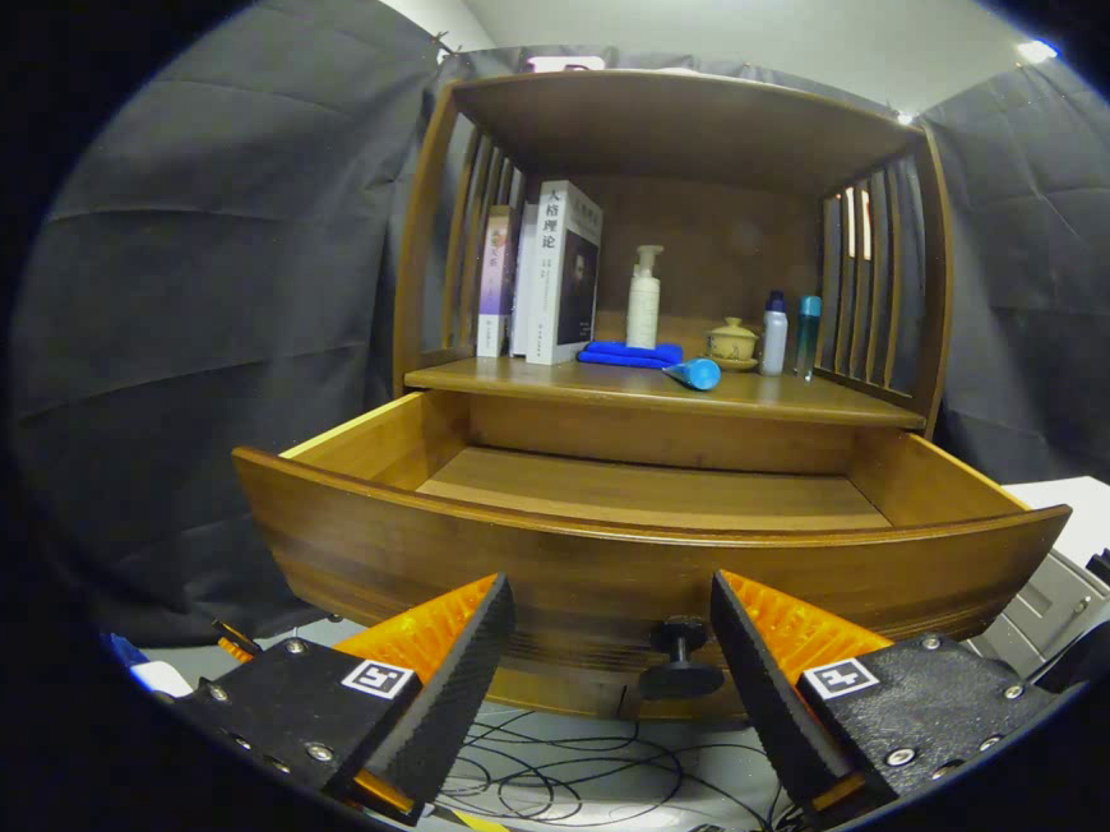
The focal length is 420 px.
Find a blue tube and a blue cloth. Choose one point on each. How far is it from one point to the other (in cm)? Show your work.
Blue tube: pixel (693, 373), depth ≈ 38.5 cm
Blue cloth: pixel (614, 354), depth ≈ 54.6 cm
Gap in the image plane ≈ 8.4 cm
Depth gap = 54.6 − 38.5 = 16.1 cm
Straight-line distance = √(gap in the image plane² + depth gap²) = √(8.4² + 16.1²) = 18.2 cm
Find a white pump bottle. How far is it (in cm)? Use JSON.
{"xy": [647, 287], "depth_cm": 56.2}
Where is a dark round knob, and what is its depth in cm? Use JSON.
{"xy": [687, 638], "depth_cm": 14.8}
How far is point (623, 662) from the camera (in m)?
0.168
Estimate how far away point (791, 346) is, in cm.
62.2
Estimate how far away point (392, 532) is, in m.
0.162
